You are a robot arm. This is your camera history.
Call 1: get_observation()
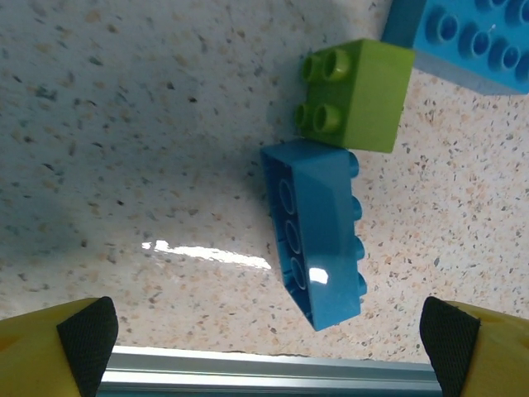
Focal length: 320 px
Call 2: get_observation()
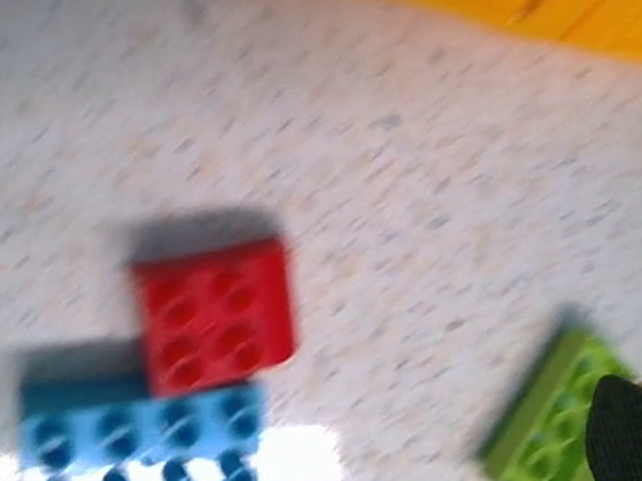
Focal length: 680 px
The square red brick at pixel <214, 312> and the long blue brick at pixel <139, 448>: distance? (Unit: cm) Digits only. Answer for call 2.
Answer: 3.8
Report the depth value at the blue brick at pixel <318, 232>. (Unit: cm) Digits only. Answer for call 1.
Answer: 10.4
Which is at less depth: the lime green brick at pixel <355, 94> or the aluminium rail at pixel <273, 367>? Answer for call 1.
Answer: lime green brick
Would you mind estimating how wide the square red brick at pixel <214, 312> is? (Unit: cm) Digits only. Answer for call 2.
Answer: 4.3
